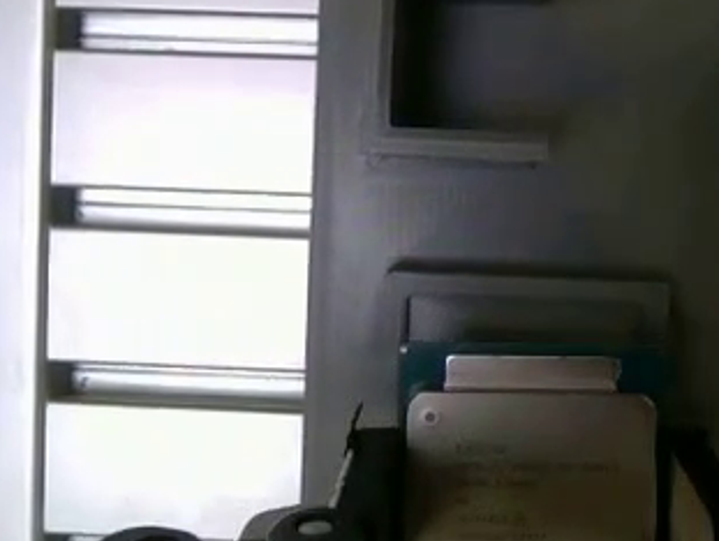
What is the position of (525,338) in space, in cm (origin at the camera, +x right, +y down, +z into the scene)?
(3.4, 1.4, 18.5)

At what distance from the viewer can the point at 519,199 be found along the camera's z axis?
0.192m

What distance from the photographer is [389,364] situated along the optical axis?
7.80 inches

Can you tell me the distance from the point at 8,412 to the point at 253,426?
5.6 cm

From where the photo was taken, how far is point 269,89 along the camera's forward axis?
0.663 ft

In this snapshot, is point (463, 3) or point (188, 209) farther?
point (188, 209)

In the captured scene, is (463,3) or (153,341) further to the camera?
(153,341)

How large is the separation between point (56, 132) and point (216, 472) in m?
0.084

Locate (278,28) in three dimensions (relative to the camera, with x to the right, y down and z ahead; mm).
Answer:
(-18, -53, 200)

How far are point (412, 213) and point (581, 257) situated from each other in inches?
1.46

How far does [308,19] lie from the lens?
0.654 feet

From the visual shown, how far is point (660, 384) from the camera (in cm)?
16.0

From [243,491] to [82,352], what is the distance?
4.8 centimetres

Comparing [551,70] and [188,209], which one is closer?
[551,70]

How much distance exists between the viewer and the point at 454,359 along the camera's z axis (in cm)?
16.0

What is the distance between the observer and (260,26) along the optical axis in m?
0.201

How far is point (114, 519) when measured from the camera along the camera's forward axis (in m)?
0.220

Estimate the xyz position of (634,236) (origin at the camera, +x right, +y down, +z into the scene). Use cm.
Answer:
(5.9, -0.7, 19.0)

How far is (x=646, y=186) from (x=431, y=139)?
2.31 inches

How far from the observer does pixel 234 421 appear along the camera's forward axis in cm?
21.3

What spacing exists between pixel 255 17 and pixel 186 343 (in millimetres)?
74
